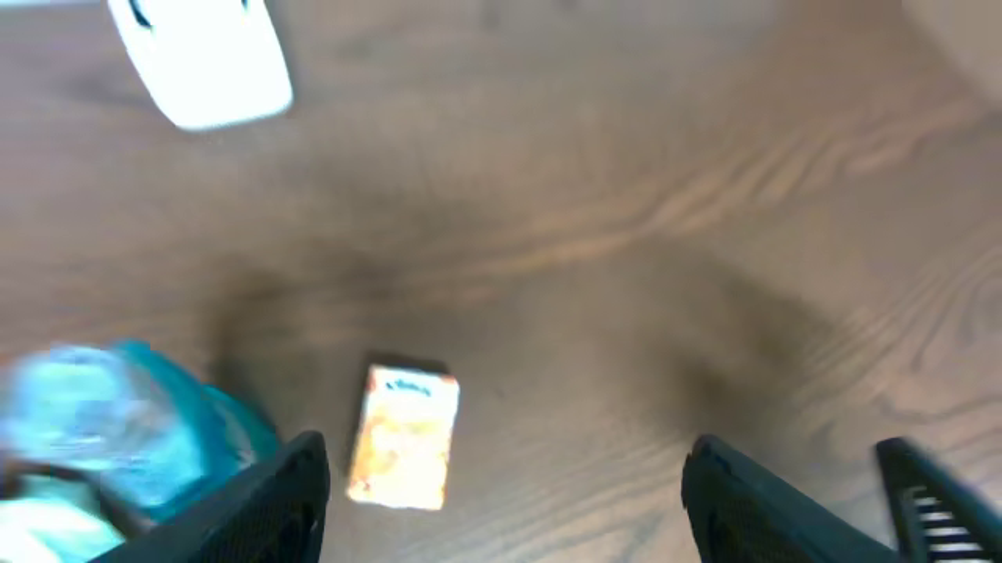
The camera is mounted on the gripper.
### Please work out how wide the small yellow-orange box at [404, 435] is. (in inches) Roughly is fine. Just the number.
2

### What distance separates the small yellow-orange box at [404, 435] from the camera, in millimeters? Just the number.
286

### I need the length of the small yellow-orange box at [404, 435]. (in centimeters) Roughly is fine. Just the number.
9

